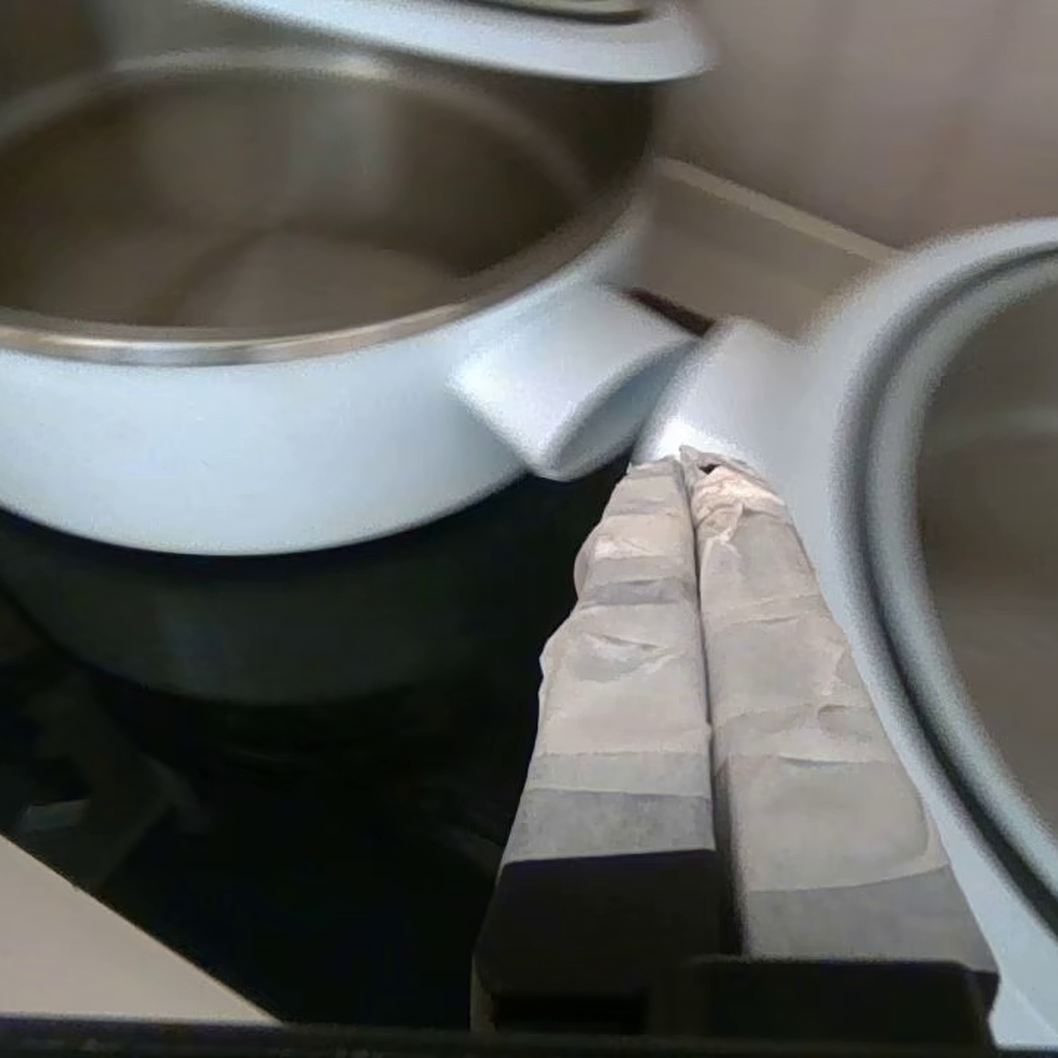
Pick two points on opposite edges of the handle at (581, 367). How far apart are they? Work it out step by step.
Physical size ≈ 6.3 cm
Opposite edges: (508, 443), (640, 307)
Size in pixels = √((640 - 508)² + (443 - 307)²) = 190 px
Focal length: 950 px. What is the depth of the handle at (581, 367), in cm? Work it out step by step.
Distance from the camera = focal length · physical size / size in pixels = 950 · 6.3 / 190 = 31.5 cm
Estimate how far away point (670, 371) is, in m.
0.306
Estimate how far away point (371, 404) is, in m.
0.289
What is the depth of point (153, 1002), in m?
0.245
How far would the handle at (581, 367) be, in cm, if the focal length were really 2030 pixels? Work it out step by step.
Distance from the camera = focal length · physical size / size in pixels = 2030 · 6.3 / 190 = 67.3 cm
